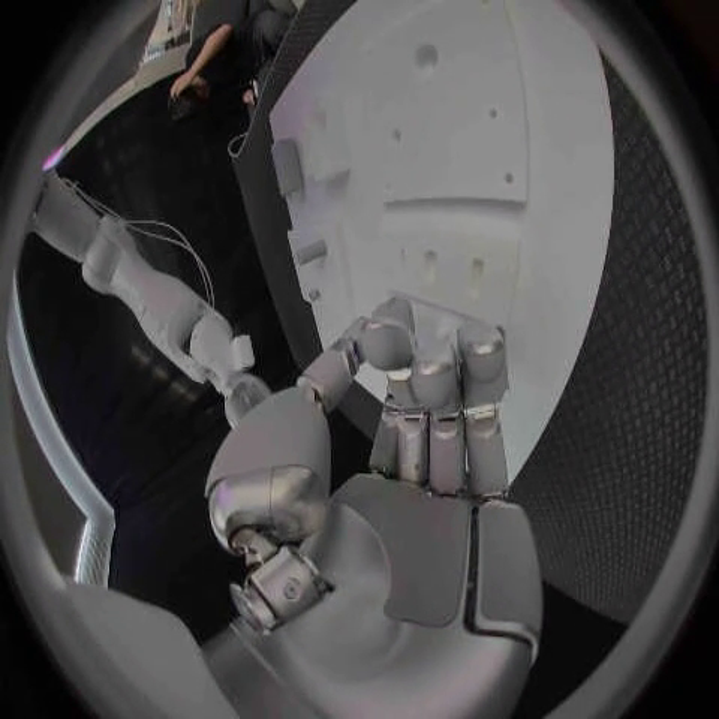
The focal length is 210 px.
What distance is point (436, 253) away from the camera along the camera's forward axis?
0.13 m

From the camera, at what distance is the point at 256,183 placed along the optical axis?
13.75 inches

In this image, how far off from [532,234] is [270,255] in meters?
0.52

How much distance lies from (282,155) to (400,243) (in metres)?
0.18

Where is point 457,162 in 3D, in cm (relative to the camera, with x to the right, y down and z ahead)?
(5.7, -9.5, 9.1)

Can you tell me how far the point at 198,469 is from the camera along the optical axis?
94.6cm

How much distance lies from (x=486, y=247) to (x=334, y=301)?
0.667 ft

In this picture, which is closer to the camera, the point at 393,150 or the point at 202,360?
the point at 393,150

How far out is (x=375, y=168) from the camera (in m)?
0.14

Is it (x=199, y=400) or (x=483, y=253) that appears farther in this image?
(x=199, y=400)

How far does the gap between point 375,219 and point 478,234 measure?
9.8 centimetres

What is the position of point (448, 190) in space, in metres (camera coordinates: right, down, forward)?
(0.055, -0.086, 0.104)

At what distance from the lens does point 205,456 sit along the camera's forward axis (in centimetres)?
101.0

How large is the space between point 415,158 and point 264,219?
419mm

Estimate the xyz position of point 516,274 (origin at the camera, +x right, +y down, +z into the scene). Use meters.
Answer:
(0.096, -0.042, 0.099)

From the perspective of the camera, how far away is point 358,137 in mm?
136

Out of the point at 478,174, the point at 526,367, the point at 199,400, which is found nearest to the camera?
the point at 478,174

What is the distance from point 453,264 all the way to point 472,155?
0.06 metres

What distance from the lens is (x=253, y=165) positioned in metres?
0.33

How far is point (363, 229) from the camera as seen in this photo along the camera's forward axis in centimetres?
18.5

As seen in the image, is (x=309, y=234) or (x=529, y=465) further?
(x=309, y=234)

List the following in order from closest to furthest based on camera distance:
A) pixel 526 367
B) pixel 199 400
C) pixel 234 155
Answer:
pixel 526 367
pixel 234 155
pixel 199 400

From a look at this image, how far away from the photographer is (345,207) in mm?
190
